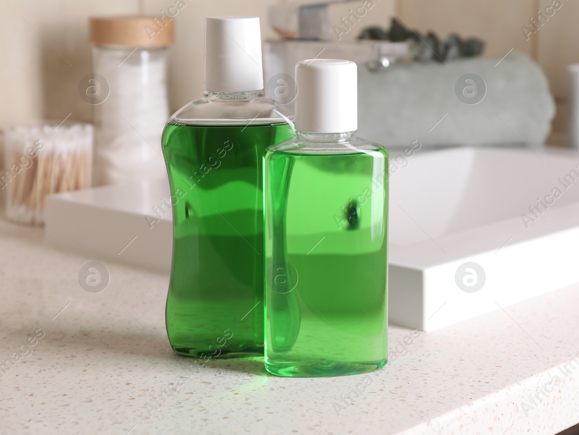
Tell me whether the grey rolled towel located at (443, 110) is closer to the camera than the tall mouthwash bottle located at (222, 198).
no
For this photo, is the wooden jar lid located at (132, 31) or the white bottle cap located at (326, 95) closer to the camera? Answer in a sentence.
Of the wooden jar lid located at (132, 31) and the white bottle cap located at (326, 95), the camera is closer to the white bottle cap.
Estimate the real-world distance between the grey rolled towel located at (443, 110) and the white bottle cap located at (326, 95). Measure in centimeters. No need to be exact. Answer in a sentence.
The grey rolled towel located at (443, 110) and the white bottle cap located at (326, 95) are 50 cm apart.
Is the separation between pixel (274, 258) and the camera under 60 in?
yes
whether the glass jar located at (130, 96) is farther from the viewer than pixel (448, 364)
yes
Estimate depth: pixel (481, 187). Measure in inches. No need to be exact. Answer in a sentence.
The estimated depth of pixel (481, 187) from the camera is 48 in.
